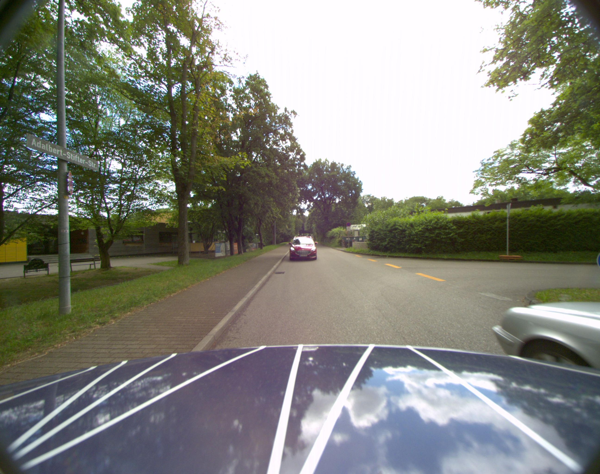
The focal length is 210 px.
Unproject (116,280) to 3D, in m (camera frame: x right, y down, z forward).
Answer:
(-10.80, 2.39, 12.32)

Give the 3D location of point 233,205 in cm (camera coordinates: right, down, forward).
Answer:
(-515, -259, 1611)

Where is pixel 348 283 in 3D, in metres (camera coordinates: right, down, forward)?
(1.69, 1.57, 7.48)

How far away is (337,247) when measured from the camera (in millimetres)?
28471

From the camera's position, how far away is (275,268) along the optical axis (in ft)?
36.0

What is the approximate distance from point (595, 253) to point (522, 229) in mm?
3160

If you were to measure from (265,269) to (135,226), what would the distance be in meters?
11.8

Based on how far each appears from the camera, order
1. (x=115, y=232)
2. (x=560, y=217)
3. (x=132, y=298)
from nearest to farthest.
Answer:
(x=132, y=298)
(x=560, y=217)
(x=115, y=232)

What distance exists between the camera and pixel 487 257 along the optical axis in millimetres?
12220

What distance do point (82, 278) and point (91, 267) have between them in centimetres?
340

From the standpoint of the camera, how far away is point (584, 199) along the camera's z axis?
573 inches

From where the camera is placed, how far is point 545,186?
18384mm

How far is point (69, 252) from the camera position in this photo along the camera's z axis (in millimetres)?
21550

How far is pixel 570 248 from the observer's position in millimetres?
11108

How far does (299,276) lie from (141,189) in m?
13.2

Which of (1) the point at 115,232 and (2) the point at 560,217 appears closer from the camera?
(2) the point at 560,217

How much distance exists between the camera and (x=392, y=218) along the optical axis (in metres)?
17.0

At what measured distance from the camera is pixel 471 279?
7.65 metres

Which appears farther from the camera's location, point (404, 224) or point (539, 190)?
point (539, 190)

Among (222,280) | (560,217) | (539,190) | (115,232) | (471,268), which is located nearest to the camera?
(222,280)

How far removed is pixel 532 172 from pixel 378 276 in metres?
18.1

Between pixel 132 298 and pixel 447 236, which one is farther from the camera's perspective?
pixel 447 236

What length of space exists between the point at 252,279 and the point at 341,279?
3426mm
